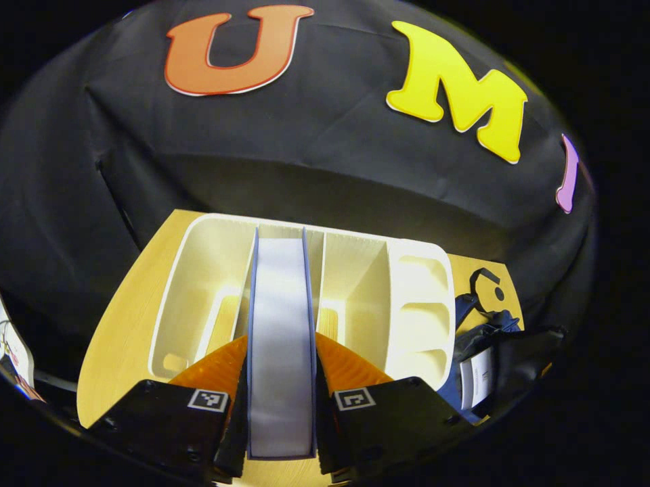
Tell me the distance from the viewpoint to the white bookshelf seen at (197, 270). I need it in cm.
~22.9 centimetres

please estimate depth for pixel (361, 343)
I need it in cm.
~25.9 centimetres

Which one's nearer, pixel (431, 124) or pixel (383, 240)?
pixel (383, 240)

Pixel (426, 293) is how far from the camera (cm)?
~23.5 centimetres

